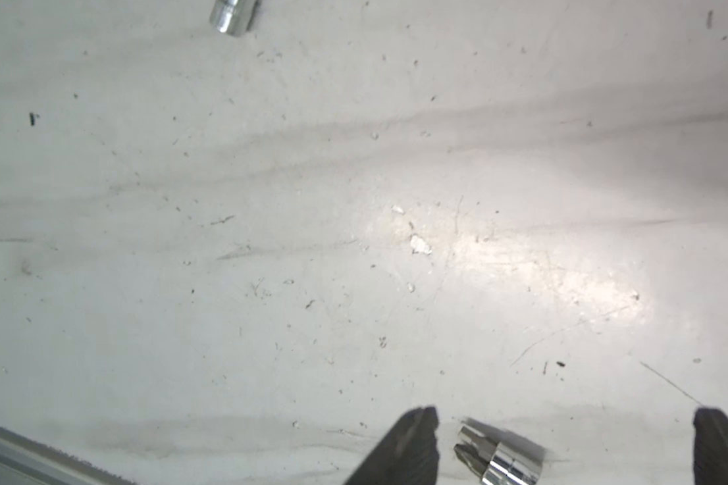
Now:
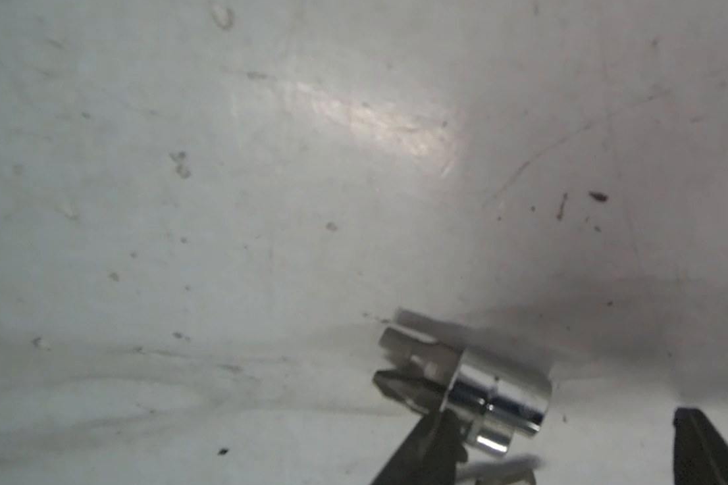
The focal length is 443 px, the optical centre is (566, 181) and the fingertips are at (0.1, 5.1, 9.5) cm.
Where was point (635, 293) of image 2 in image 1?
[583, 413]
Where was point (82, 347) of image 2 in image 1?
[314, 428]
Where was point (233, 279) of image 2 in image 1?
[394, 395]
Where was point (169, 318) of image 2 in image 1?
[360, 414]
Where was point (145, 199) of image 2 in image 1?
[364, 356]
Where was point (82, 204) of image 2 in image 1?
[336, 357]
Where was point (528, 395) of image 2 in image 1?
[528, 468]
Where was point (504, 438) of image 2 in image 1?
out of view
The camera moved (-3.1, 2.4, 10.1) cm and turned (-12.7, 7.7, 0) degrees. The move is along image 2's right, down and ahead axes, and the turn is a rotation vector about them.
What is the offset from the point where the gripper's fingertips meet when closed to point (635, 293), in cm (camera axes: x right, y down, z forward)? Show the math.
Same point in image 1: (583, 413)
Lens distortion: small
Corrected for the turn = (583, 413) rotated by (12.7, -7.7, 0) degrees = (524, 300)
Disparity in x = 524 − 635 = -111 px
Pixels from centre = 524 − 566 = -42 px
Depth = (focal length × move right − pixels from centre × move ahead) ÷ disparity = (443 × (-3.1) − (-42) × 10.1) ÷ (-111) = (-1373.3 − (-424.2)) ÷ (-111) = -949.1 ÷ (-111) = 8.6 cm
Right of the camera ≈ 1.3 cm
Down from the camera ≈ 2.0 cm
From the fingertips = (right, down, depth) − fingertips = (1.3, 2.0, 8.6) − (0.1, 5.1, 9.5) = (1.2, -3.1, -0.9) cm
Between the fingers? no
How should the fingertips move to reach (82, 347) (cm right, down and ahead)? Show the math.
Same point in image 1: (314, 428)
Lens distortion: small
Corrected for the turn = (314, 428) rotated by (12.7, -7.7, 0) degrees = (258, 327)
Disparity in x = 258 − 82 = 176 px
Pixels from centre = 258 − 566 = -308 px
Depth = (focal length × move right − pixels from centre × move ahead) ÷ disparity = (443 × (-3.1) − (-308) × 10.1) ÷ 176 = (-1373.3 − (-3110.8)) ÷ 176 = 1737.5 ÷ 176 = 9.9 cm
Right of the camera ≈ -10.9 cm
Down from the camera ≈ 3.5 cm
From the fingertips = (right, down, depth) − fingertips = (-10.9, 3.5, 9.9) − (0.1, 5.1, 9.5) = (-11.0, -1.6, 0.4) cm
Between the fingers? no
